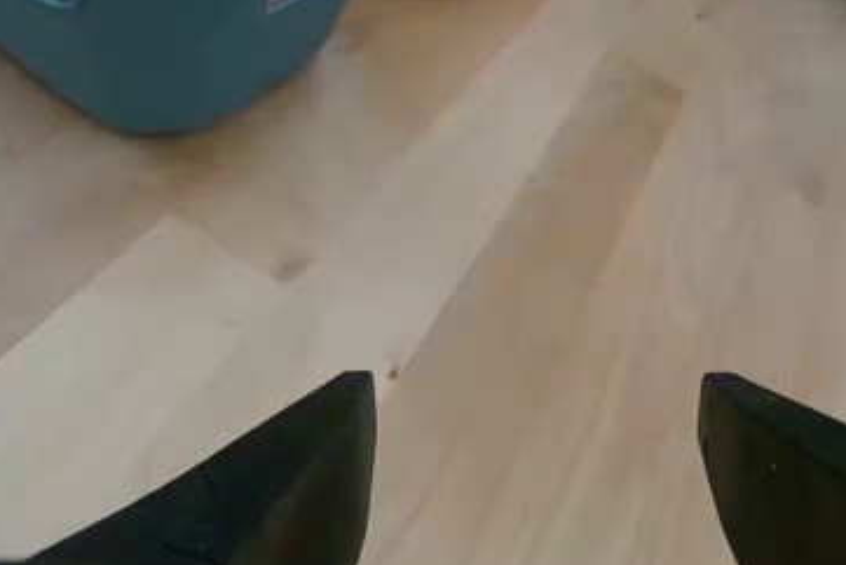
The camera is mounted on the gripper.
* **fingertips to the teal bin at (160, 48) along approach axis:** 13.8 cm
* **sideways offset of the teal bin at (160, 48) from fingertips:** Left 10.6 cm
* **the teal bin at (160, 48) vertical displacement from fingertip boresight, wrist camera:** Up 4.2 cm
